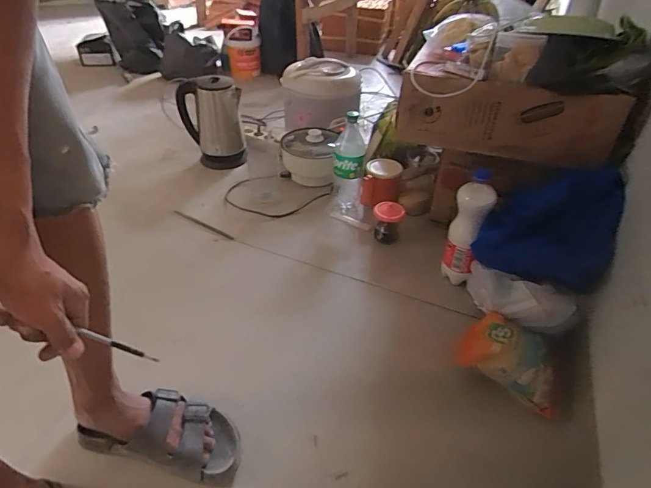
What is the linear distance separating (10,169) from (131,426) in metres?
0.424

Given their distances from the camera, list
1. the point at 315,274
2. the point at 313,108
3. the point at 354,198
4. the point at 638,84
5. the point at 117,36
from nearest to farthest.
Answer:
the point at 638,84
the point at 315,274
the point at 354,198
the point at 313,108
the point at 117,36

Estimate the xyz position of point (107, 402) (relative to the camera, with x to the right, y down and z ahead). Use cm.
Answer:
(-31.4, 22.7, 58.8)

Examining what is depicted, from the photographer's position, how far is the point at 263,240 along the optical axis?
106.1 cm

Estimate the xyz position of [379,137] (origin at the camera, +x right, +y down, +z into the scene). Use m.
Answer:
(0.162, -0.322, 1.235)

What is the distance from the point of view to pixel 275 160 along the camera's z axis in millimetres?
1145

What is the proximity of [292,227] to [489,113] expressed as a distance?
21.61 inches

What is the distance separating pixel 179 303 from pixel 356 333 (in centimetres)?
43.9

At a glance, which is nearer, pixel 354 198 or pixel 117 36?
pixel 354 198

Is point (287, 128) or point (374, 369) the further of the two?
point (287, 128)

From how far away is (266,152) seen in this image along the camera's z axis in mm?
1148

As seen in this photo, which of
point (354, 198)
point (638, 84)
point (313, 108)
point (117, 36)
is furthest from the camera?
point (117, 36)

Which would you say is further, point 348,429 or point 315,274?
point 315,274

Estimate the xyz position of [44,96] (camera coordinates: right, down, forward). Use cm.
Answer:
(-24.7, -13.0, 36.0)

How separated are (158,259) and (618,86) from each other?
1.077 meters

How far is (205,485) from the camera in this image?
598 mm

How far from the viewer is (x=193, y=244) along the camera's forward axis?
107.1 cm

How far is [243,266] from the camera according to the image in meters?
1.017

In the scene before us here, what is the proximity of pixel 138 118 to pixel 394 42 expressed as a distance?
56.73 inches

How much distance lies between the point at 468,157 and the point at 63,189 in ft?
2.617

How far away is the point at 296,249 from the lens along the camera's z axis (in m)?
1.031

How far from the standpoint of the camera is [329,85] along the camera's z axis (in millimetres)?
1343

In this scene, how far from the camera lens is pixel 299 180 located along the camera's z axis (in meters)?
1.231
